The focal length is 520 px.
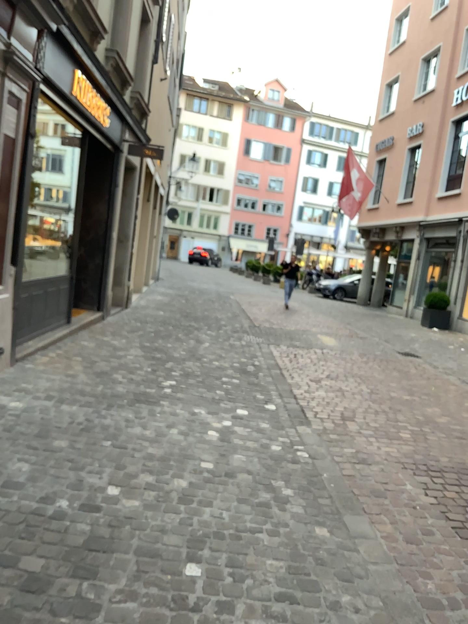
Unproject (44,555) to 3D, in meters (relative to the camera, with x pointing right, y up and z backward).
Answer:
(-0.78, -1.03, -2.15)

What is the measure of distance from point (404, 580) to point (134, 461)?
1647 mm

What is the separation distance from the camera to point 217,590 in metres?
2.11

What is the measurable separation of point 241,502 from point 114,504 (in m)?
0.70

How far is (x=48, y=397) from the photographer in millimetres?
4117

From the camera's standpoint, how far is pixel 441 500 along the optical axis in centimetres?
328

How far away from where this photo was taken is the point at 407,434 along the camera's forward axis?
4.58 metres

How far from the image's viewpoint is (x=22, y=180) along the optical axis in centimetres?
462

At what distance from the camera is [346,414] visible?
16.2 ft

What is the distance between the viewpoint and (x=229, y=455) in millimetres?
3562

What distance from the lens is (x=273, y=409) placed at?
4875 mm

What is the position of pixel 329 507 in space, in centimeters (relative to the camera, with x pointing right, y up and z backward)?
(55, -116, -301)

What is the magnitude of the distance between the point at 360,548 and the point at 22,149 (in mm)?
4047

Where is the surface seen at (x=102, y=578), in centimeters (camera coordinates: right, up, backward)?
(-51, -107, -206)

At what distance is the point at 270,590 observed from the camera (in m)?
2.16

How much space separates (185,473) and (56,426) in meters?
1.00
